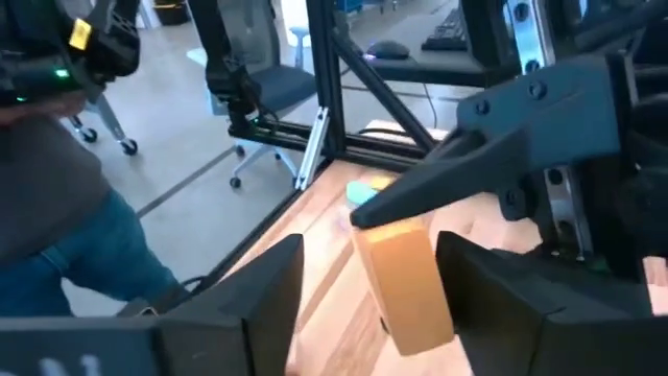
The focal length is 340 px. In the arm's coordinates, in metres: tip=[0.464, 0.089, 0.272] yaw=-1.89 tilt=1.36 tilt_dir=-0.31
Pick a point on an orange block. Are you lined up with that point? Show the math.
Orange block: at (392, 245)
Going straight down, the gripper lands at: (370, 248)
Offset right in the image ≈ 0.005 m
Offset up in the image ≈ -0.017 m
Image right, in the arm's axes = (cos(yaw), sin(yaw)) = (cos(-1.89), sin(-1.89)) = (-0.314, -0.949)
Image up, in the arm's axes = (-sin(yaw), cos(yaw)) = (0.949, -0.314)
Move = offset right * image right + offset up * image up = 0.005 * (-0.314, -0.949) + (-0.017) * (0.949, -0.314) = (-0.018, 0.001) m
Goal = tip + move = (0.464, 0.089) + (-0.018, 0.001) = (0.446, 0.090) m
Length of the move = sqrt((-0.018)^2 + 0.001^2) = 0.018 m
Lined up (within 0.02 m)? 0.018 < 0.02, so yes
